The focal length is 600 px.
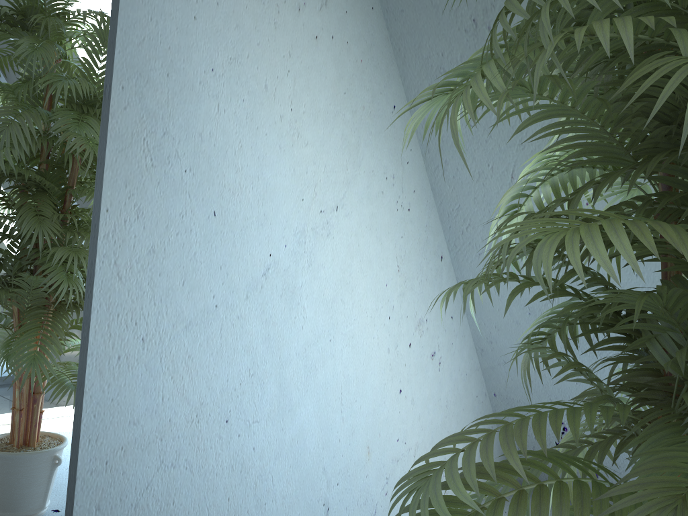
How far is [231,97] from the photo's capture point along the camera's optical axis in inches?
57.5

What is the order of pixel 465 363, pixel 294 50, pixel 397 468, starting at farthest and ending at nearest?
pixel 465 363 → pixel 397 468 → pixel 294 50

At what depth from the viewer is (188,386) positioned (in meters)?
1.40

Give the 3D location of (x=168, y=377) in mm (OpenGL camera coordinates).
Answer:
(-400, -272, -1357)

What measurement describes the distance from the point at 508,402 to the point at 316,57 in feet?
5.61

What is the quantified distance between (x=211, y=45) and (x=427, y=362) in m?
1.38

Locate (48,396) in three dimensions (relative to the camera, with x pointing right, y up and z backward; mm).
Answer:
(-577, -270, -1165)

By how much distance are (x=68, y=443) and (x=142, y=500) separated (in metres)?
0.23

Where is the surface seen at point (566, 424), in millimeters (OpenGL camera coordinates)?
(927, -694, -2488)

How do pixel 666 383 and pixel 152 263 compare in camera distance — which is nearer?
pixel 666 383

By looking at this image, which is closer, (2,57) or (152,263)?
(2,57)

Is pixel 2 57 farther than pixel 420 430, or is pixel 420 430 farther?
pixel 420 430

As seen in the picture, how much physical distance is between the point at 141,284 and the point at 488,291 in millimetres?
736

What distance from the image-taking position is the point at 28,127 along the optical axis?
43.9 inches

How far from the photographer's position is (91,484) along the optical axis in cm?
122

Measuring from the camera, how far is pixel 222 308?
4.82 feet

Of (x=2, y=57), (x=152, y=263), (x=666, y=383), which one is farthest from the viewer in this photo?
(x=152, y=263)

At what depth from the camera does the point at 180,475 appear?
1.40 meters

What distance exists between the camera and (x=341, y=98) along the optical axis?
1.79 metres

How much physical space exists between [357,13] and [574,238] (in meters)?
1.48

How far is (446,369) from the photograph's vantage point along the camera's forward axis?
7.73 feet

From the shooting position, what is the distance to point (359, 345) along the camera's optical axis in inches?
75.2

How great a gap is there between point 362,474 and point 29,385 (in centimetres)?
115
